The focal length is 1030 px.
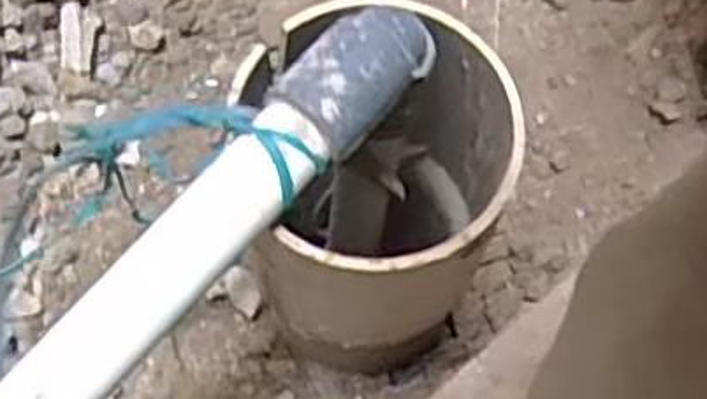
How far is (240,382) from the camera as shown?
0.62m

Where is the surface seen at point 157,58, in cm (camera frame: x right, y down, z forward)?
(-13.2, -9.4, 68.7)

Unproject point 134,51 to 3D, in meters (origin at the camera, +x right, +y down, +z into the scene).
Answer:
(-0.145, -0.097, 0.676)

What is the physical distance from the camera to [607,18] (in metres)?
0.68

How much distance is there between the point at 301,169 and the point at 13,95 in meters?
0.30

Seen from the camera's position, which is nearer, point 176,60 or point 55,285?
point 55,285

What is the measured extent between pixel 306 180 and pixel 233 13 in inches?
14.28

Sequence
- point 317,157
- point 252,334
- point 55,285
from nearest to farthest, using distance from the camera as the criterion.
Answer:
point 317,157
point 55,285
point 252,334

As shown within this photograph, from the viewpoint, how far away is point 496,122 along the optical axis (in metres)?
0.47

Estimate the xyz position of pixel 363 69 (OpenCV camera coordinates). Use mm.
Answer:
(3, -50, 398)

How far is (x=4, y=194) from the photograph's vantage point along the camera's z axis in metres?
0.59

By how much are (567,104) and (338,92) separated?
318 mm

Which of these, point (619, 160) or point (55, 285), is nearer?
point (55, 285)

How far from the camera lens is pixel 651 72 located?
2.190 ft

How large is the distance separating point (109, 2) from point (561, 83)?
11.81 inches

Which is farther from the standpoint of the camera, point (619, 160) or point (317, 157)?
point (619, 160)

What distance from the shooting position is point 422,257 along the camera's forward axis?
404 millimetres

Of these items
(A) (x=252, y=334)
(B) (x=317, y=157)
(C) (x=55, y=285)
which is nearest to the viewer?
(B) (x=317, y=157)

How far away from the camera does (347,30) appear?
40.7 centimetres

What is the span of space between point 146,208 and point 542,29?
28.3cm

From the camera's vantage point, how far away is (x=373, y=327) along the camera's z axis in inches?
20.22

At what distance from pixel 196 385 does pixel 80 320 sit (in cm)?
25.3

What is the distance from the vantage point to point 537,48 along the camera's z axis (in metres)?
0.69
